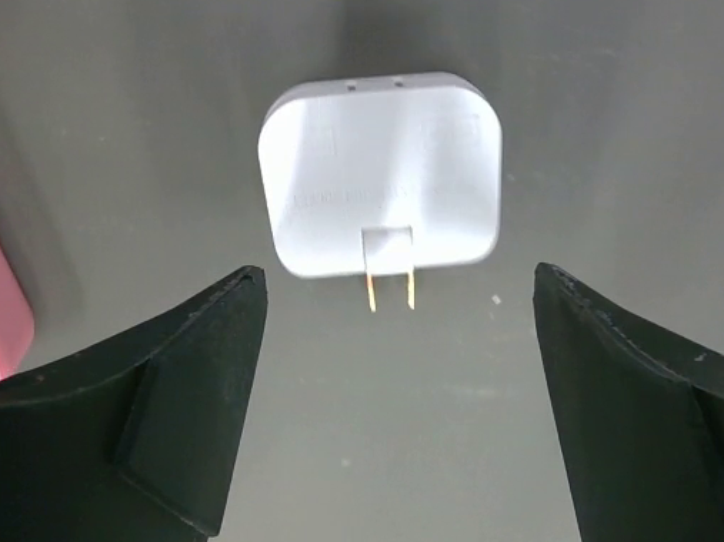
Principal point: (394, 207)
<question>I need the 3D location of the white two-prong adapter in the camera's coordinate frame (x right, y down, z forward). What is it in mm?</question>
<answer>(-3, -11, 150)</answer>
